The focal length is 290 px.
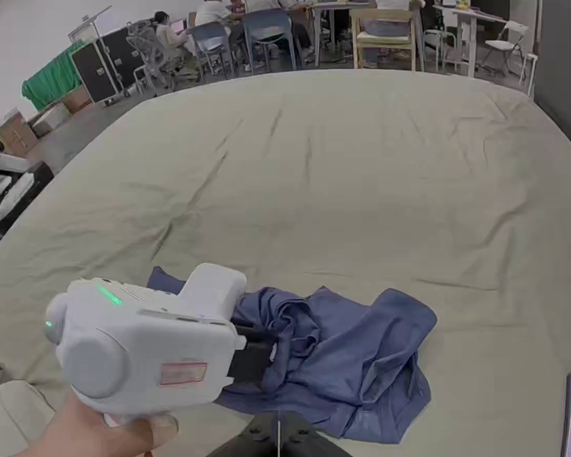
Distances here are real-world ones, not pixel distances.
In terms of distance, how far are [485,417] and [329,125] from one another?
735 mm

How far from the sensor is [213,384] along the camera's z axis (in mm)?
181

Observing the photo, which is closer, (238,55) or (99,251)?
(99,251)

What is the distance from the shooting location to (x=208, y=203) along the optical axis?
60.9 cm

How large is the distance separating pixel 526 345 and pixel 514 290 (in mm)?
89

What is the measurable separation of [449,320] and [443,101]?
807 mm

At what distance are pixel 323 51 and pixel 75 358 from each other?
170.58 inches

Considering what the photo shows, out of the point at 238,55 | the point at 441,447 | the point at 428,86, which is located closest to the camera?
the point at 441,447

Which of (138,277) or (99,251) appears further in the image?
(99,251)

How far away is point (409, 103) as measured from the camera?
2.769ft

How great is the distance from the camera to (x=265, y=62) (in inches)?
143.14

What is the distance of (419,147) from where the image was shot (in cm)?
64.3

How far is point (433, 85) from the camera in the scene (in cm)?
97.2

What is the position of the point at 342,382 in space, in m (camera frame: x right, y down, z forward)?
(0.064, 0.164, 0.285)

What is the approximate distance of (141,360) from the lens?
0.440 feet

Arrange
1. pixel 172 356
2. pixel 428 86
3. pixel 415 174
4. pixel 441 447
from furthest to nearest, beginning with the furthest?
pixel 428 86 → pixel 415 174 → pixel 441 447 → pixel 172 356

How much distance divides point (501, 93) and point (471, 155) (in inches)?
26.28

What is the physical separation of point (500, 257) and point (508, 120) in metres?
0.629

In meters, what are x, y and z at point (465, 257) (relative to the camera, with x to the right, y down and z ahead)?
(0.280, 0.032, 0.407)

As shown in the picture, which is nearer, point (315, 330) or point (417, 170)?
point (315, 330)

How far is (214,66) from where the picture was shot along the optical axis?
388.4 centimetres

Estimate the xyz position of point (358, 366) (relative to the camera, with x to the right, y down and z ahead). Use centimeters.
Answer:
(8.2, 14.9, 29.3)

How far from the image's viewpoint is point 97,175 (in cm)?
91.2
